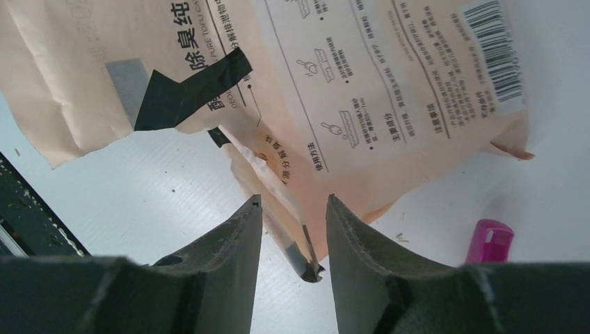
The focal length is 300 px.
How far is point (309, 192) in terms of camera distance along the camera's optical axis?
7.62 inches

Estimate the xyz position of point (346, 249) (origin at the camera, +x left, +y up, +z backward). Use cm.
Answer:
(-1.5, -2.5, -9.0)

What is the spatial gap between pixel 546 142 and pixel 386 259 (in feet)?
0.829

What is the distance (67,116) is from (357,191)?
16.0cm

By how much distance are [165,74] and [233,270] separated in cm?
12.9

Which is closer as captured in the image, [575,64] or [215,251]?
[215,251]

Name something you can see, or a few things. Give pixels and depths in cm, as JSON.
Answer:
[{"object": "bag", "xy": [389, 83], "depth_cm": 18.7}]

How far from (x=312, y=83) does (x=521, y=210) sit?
20.8cm

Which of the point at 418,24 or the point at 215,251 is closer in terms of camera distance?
the point at 215,251

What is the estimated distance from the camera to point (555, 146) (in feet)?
0.800

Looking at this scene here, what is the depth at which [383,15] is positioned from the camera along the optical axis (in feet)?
0.626

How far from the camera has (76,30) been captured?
5.46 inches

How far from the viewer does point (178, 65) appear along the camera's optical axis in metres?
0.170

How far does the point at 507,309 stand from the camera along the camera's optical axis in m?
0.031

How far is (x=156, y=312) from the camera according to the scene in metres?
0.042

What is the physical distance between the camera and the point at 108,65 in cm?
14.6

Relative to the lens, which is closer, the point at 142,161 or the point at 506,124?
the point at 506,124

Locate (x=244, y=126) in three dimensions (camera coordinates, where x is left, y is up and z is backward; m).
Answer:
(0.034, 0.025, -0.190)
